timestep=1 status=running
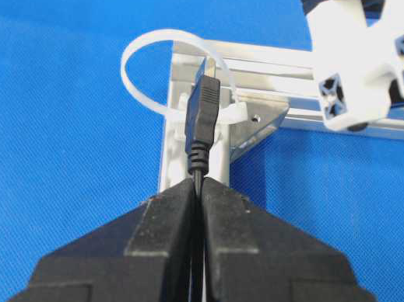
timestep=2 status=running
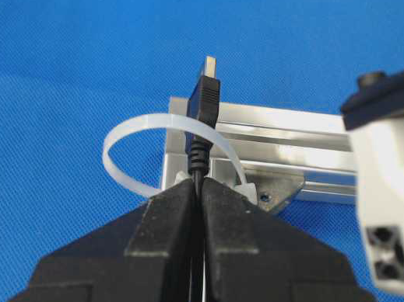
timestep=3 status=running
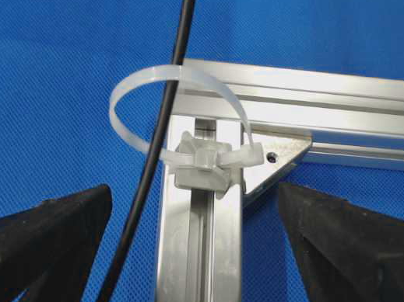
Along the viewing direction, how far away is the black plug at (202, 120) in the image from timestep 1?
I'd say 6.4 in.

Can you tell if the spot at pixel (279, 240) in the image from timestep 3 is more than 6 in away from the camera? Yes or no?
Yes.

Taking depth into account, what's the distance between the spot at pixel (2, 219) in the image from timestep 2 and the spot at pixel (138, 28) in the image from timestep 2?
That's roughly 4.9 in.

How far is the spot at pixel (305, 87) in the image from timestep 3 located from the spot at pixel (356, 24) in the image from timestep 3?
Roughly 3.5 in in a straight line.

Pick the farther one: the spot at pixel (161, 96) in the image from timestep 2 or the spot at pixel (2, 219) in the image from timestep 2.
The spot at pixel (161, 96) in the image from timestep 2, by depth.

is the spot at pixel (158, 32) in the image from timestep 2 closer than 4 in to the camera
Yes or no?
No.

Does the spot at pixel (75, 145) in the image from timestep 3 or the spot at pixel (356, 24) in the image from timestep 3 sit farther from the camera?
The spot at pixel (356, 24) in the image from timestep 3 is more distant.

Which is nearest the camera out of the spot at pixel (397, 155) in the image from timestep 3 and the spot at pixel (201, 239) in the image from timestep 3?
Closer: the spot at pixel (201, 239) in the image from timestep 3

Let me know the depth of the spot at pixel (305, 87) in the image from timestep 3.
The camera is 8.4 in from the spot at pixel (305, 87) in the image from timestep 3.

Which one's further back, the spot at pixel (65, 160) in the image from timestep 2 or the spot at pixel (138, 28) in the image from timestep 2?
My answer is the spot at pixel (138, 28) in the image from timestep 2.

